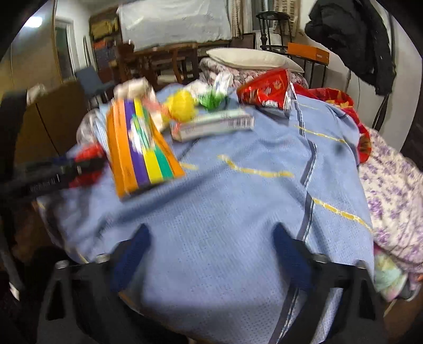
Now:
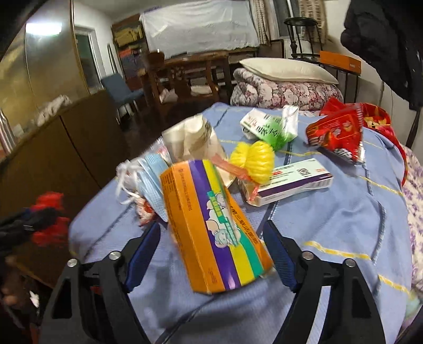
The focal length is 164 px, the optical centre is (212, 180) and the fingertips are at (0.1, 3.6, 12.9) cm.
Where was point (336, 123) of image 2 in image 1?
[267, 82]
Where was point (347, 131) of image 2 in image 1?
[277, 88]
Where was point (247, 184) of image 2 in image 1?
[173, 124]
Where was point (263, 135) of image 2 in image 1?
[203, 99]
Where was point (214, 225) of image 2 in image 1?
[132, 134]
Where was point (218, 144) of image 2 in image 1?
[156, 100]
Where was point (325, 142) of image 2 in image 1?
[253, 98]
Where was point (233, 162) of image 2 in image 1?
[163, 108]
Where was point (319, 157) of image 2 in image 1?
[249, 110]
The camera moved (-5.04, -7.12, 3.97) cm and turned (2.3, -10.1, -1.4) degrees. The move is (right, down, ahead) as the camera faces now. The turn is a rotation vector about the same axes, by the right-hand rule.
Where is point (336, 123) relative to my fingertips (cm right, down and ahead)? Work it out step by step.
In image 1: (267, 82)
Lens distortion: too large to triangulate
Estimated depth ≈ 18.4 cm
Right of the camera ≈ 19.0 cm
Down from the camera ≈ -8.8 cm
Offset = (right, down, depth) − fingertips = (19.0, -8.8, 18.4) − (0.1, 3.6, 12.9) = (18.9, -12.4, 5.5) cm
Between the fingers? no
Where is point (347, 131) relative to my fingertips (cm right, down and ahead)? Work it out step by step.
In image 1: (277, 88)
Lens distortion: too large to triangulate
Estimated depth ≈ 17.7 cm
Right of the camera ≈ 20.7 cm
Down from the camera ≈ -7.6 cm
Offset = (right, down, depth) − fingertips = (20.7, -7.6, 17.7) − (0.1, 3.6, 12.9) = (20.6, -11.2, 4.8) cm
Between the fingers? no
